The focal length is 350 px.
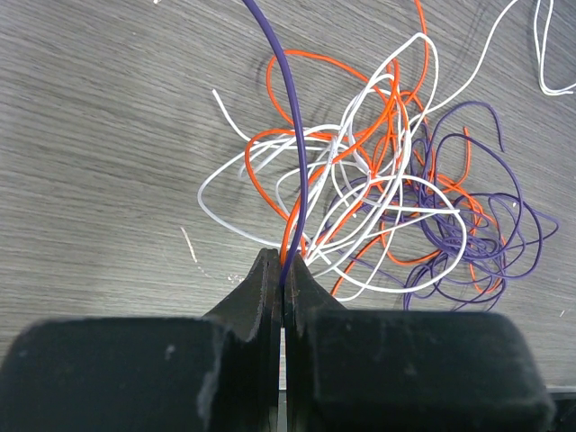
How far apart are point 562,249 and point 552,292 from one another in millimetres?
49

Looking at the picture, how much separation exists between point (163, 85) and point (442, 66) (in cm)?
18.3

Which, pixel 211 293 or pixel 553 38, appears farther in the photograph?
pixel 553 38

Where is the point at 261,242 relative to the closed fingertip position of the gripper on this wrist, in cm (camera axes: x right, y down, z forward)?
(-1.4, -0.3, 7.2)

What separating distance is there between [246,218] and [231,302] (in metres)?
0.128

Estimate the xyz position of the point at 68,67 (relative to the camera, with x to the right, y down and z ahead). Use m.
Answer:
(-0.100, -0.068, 0.159)

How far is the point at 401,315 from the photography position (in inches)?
1.38

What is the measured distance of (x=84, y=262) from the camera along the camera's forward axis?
0.608ft

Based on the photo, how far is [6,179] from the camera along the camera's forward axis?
0.162 m

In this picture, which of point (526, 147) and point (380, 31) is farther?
point (526, 147)

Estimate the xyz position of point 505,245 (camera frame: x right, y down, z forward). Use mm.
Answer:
(183, 23, 296)

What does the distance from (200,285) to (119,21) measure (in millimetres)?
145

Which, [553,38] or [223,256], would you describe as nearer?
[223,256]

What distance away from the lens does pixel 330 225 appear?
21.6 cm

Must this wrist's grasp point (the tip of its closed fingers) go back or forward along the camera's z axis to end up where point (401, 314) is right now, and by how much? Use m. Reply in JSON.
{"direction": "back", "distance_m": 0.114}

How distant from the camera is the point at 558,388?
17.55 inches

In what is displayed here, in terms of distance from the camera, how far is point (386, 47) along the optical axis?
21.8 centimetres

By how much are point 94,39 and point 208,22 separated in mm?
54

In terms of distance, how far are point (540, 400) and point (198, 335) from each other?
0.030 meters

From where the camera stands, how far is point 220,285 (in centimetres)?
22.1

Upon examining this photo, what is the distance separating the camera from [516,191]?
0.305m

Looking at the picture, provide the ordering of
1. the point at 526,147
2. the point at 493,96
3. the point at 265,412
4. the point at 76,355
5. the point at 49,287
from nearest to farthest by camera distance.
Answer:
the point at 76,355, the point at 265,412, the point at 49,287, the point at 493,96, the point at 526,147

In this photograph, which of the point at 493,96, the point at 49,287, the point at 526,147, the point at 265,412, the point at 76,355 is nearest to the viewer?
the point at 76,355

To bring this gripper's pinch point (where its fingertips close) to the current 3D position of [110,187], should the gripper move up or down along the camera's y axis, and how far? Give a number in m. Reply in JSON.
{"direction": "up", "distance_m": 0.034}

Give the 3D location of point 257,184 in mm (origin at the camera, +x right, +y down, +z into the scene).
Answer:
(-17, -18, 191)

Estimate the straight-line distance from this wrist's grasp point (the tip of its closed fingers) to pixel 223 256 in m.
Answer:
0.076

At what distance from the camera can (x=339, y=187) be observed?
23.3 centimetres
